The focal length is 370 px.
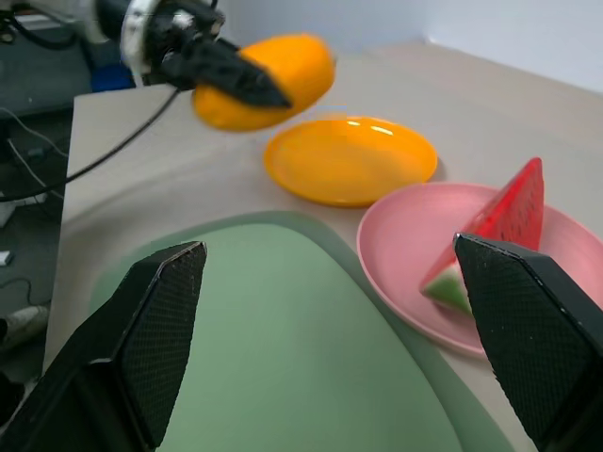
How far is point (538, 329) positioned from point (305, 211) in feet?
0.99

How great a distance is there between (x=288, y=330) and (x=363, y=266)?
7.0cm

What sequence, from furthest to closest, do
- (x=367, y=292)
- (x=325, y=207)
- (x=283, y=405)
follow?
(x=325, y=207) > (x=367, y=292) > (x=283, y=405)

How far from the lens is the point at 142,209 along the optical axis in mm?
386

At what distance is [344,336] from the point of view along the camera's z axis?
0.25m

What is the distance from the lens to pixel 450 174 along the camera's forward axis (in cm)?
41.6

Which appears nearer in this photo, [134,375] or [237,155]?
[134,375]

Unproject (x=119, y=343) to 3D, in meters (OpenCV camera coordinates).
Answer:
(-0.028, 0.019, 0.058)

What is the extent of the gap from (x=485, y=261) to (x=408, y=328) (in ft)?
0.59

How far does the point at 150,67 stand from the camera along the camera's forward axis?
0.26 m

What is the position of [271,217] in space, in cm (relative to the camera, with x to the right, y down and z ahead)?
(-2.3, -0.7, 36.2)

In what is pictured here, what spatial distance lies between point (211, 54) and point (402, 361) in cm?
23.0

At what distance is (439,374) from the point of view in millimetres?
228

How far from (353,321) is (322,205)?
0.466 ft

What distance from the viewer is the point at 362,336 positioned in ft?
0.83

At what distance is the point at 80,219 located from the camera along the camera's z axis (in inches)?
14.93

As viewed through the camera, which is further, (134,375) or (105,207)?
(105,207)

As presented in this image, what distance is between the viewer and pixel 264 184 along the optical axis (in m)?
0.41

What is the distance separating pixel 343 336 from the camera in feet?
0.83

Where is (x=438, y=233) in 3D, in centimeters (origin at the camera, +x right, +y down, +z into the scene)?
(12.5, 0.7, 32.3)

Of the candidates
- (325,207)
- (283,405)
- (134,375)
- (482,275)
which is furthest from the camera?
(325,207)

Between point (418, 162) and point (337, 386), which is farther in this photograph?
point (418, 162)

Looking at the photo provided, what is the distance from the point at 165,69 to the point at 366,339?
230mm
